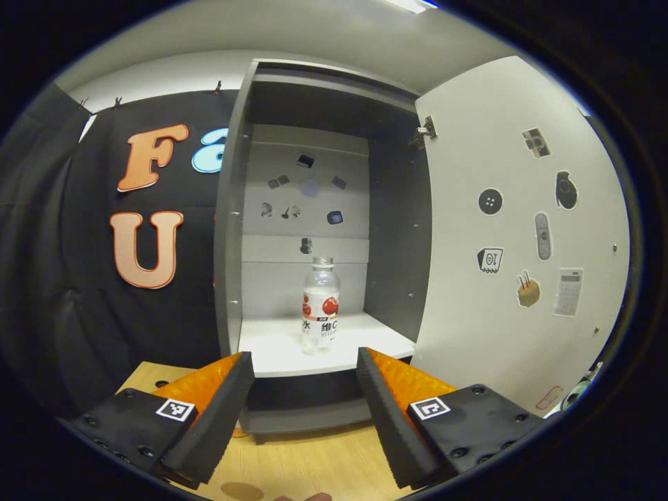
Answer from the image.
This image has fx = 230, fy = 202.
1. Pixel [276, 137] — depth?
Roughly 58 cm
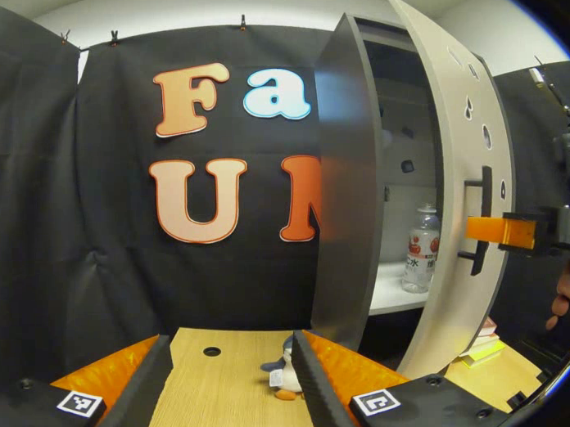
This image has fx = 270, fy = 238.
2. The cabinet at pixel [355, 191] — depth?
Roughly 50 cm
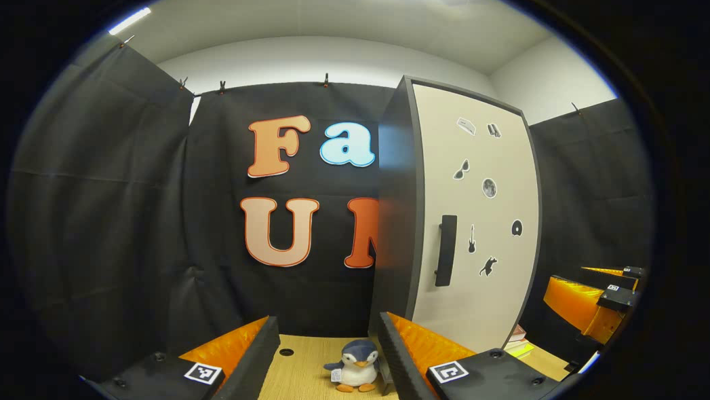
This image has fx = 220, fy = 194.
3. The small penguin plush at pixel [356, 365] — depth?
Roughly 43 cm
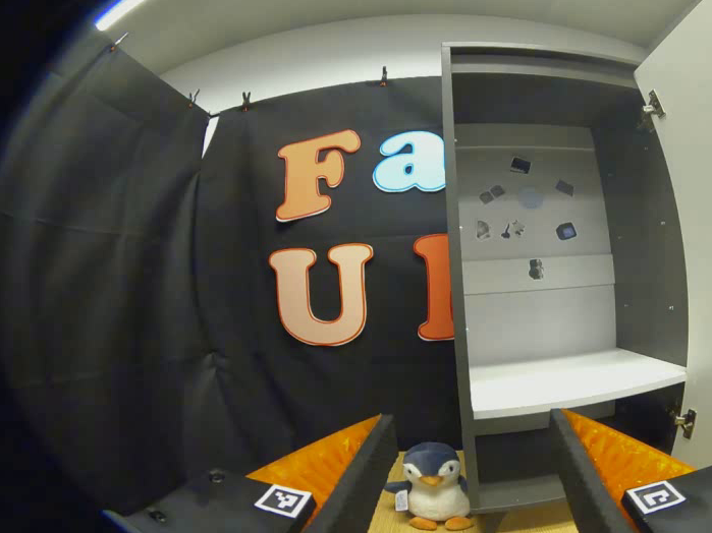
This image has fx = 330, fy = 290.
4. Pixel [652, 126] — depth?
Roughly 34 cm
